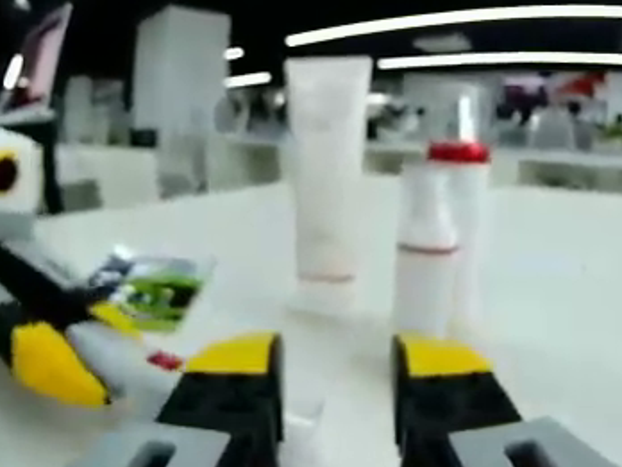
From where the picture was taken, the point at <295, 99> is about 25.1 centimetres away.
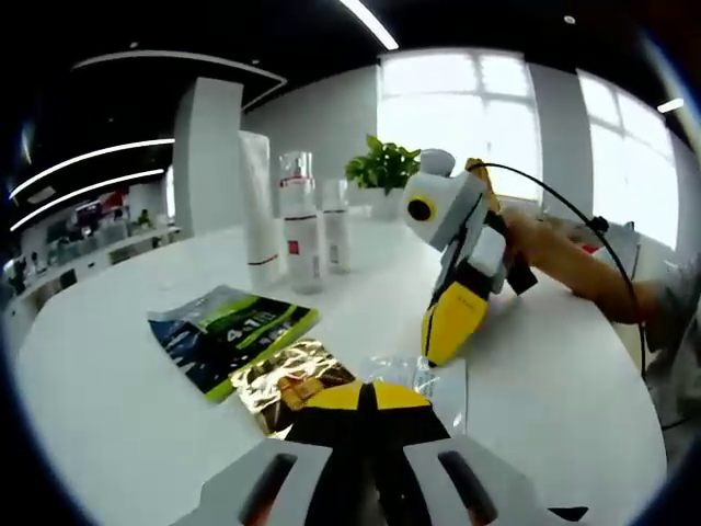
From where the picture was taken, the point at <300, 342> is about 16.1 centimetres away.
